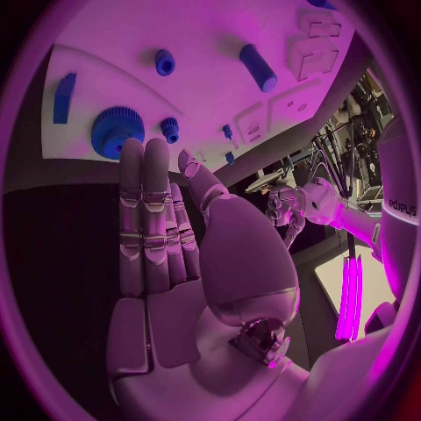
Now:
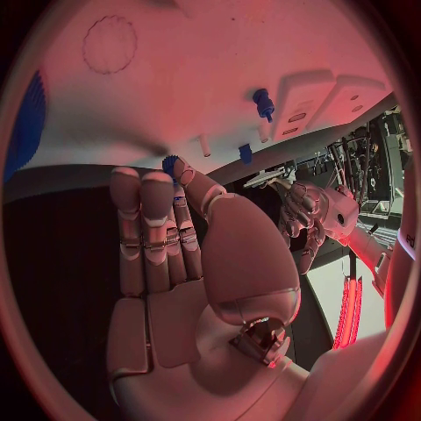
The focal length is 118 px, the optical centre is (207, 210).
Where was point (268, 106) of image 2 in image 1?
[229, 133]
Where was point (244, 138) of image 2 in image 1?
[226, 148]
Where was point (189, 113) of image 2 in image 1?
[193, 142]
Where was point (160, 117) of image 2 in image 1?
[181, 145]
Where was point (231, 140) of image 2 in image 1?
[218, 151]
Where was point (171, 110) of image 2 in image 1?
[186, 142]
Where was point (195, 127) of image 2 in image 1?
[196, 148]
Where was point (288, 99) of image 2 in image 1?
[241, 125]
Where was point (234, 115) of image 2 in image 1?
[215, 139]
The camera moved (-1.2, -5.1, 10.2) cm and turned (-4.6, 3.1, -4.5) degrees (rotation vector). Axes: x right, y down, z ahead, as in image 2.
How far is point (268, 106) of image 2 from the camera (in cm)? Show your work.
Same point in image 1: (229, 133)
Lens distortion: too large to triangulate
Estimated depth ≈ 7.0 cm
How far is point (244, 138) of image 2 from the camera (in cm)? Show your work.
Same point in image 1: (226, 148)
Lens distortion: too large to triangulate
Estimated depth ≈ 14.7 cm
